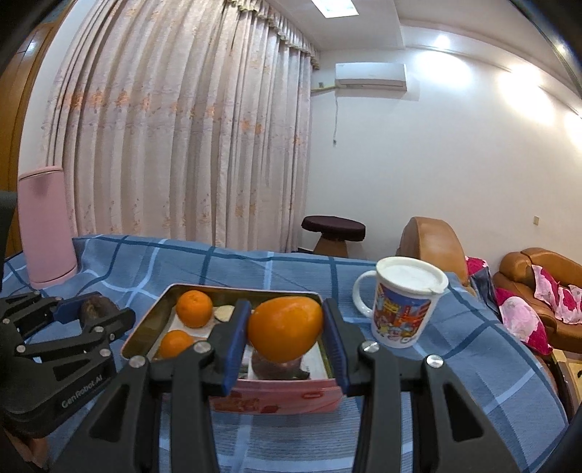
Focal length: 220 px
- closer to camera (the spot at pixel column 398, row 328 vs the spot at pixel column 193, row 116): the spot at pixel column 398, row 328
- closer to camera (the spot at pixel column 325, row 202 vs the spot at pixel column 251, row 228): the spot at pixel column 251, row 228
- closer to camera (the spot at pixel column 287, row 103 vs the spot at pixel column 285, row 233): the spot at pixel column 287, row 103
- camera range to the spot at pixel column 289, row 186: 2.28 metres
- real distance the spot at pixel column 398, row 328 to the spot at pixel column 325, row 202: 2.45 metres
- distance the spot at pixel column 251, row 228 to the spot at pixel column 285, row 233: 0.57 metres
